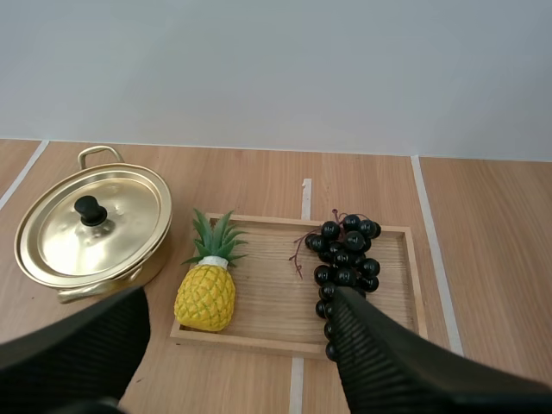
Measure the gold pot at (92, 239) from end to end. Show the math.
True size ≈ 16.5 cm
Endpoints: (51, 287), (154, 173)
Size in the image = sqrt((154 - 51)^2 + (287 - 173)^2) = 154 px
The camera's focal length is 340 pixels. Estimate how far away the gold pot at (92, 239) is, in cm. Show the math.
Distance = focal length * true size / size in the image = 340 * 16.5 / 154 = 36.4 cm
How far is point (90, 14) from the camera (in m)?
0.387
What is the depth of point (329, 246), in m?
0.381
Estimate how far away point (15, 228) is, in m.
0.462
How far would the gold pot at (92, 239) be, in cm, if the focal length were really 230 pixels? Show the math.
Distance = focal length * true size / size in the image = 230 * 16.5 / 154 = 24.6 cm
